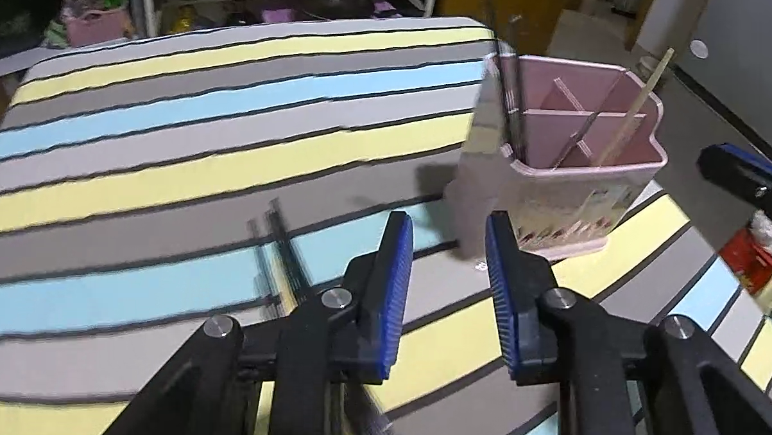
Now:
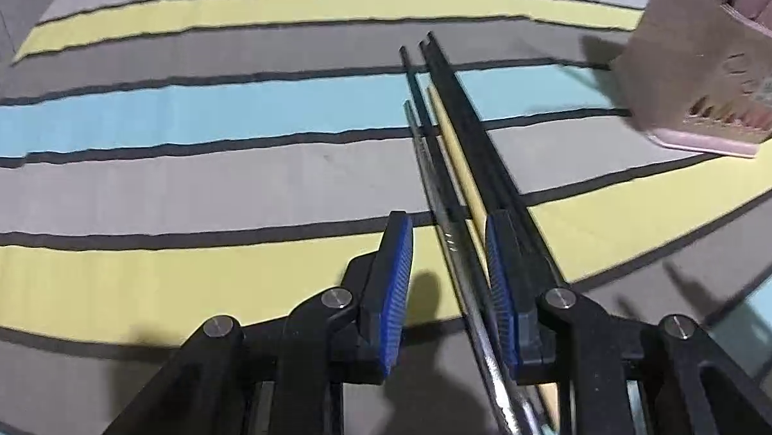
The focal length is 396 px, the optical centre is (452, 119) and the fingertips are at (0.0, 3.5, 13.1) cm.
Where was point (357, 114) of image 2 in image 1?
[219, 291]
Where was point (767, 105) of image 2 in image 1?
[599, 213]
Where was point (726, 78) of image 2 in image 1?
[535, 213]
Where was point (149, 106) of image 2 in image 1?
[75, 292]
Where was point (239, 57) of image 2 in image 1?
[131, 242]
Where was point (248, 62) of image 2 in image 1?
[138, 247]
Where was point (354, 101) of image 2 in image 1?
[215, 279]
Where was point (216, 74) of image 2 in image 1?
[117, 261]
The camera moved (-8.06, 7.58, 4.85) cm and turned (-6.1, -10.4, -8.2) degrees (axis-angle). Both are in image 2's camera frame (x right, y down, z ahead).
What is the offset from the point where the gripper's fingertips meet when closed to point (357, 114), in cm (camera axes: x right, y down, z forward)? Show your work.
Same point in image 1: (219, 291)
Lens distortion: too large to triangulate
Depth: about 21.1 cm
Right of the camera = (x - centre x) * depth / focal length = (357 - 452) * 21.1 / 396 = -5.1 cm
Down from the camera = (y - centre y) * depth / focal length = (114 - 119) * 21.1 / 396 = -0.3 cm
From the fingertips = (right, down, depth) - fingertips = (-5.1, -0.3, 21.1) - (0.0, 3.5, 13.1) = (-5.1, -3.8, 8.0) cm
Is that point where the fingertips would close? no
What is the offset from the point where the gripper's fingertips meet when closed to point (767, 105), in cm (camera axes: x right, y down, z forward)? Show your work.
Same point in image 1: (599, 213)
Lens distortion: too large to triangulate
Depth: about 23.2 cm
Right of the camera: about 24.3 cm
Down from the camera: about -1.1 cm
From the fingertips = (right, down, depth) - fingertips = (24.3, -1.1, 23.2) - (0.0, 3.5, 13.1) = (24.3, -4.6, 10.1) cm
Is that point where the fingertips would close? no
